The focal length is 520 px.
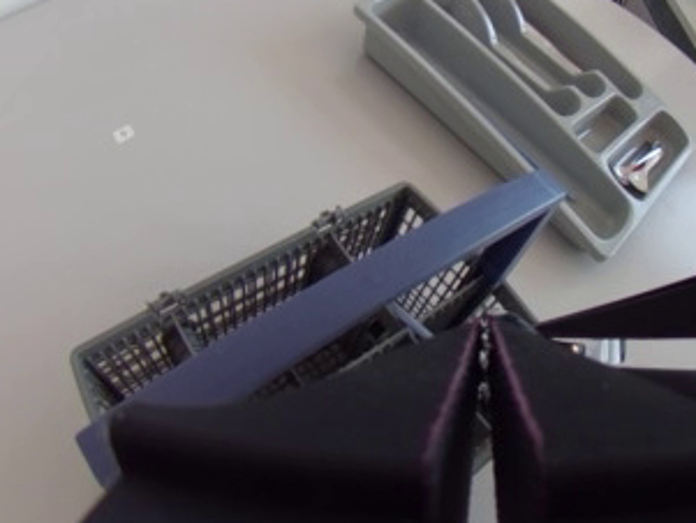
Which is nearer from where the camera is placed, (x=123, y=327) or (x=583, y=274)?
(x=123, y=327)

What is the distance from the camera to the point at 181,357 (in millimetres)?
259

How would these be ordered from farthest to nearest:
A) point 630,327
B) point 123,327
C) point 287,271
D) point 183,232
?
point 183,232 > point 287,271 > point 123,327 > point 630,327

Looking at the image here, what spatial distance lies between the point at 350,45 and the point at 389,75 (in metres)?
0.06

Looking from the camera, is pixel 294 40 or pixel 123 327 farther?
pixel 294 40

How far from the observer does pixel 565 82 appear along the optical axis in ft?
1.88

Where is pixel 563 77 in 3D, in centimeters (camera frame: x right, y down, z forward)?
(25.7, -22.4, 57.2)

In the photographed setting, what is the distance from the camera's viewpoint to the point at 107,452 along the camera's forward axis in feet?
0.43

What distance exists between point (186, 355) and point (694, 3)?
122.4 cm

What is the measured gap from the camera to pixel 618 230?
441mm

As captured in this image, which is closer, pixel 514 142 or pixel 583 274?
pixel 583 274

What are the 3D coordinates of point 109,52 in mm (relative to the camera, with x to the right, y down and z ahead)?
(-265, -204, 485)

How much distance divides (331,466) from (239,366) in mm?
105

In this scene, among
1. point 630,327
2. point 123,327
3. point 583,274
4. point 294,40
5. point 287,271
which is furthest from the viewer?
point 294,40

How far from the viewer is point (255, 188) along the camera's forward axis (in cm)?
43.6

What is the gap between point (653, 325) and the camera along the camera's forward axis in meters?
0.13

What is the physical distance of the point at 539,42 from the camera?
58.7cm

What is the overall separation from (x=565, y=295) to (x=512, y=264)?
0.20m

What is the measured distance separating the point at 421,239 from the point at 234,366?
0.242 feet

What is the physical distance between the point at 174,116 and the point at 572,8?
24.97 inches

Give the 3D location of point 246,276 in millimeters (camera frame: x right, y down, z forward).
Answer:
(-54, 9, 274)

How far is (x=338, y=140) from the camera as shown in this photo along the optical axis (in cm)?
47.9

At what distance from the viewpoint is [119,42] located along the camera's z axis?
0.49m
